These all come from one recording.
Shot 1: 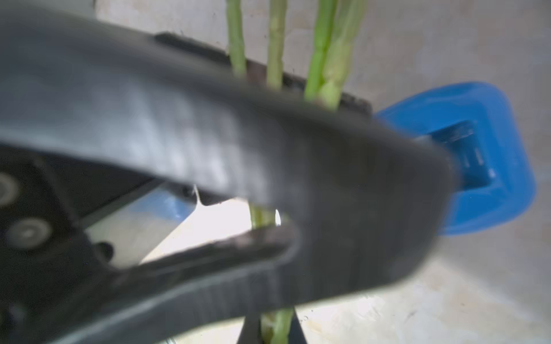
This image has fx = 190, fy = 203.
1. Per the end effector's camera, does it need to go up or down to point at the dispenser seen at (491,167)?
Up
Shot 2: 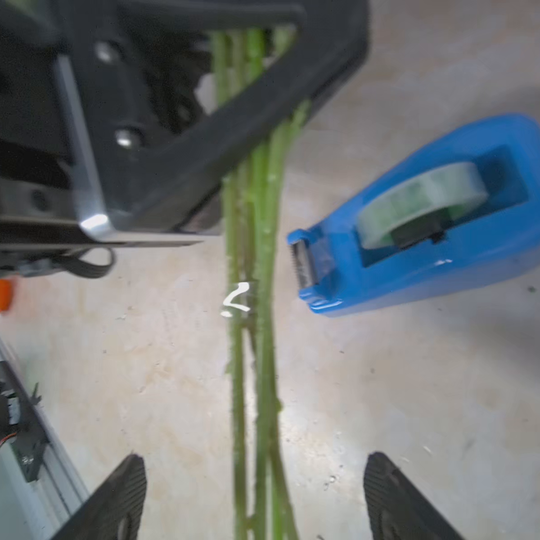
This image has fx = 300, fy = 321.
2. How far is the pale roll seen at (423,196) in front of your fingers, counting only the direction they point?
About 5.3 cm
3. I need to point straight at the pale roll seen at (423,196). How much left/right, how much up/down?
6.2 cm to the right, 6.3 cm up
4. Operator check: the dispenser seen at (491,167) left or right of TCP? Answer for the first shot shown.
Right
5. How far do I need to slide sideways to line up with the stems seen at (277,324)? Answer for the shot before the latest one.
0.1 cm to the right
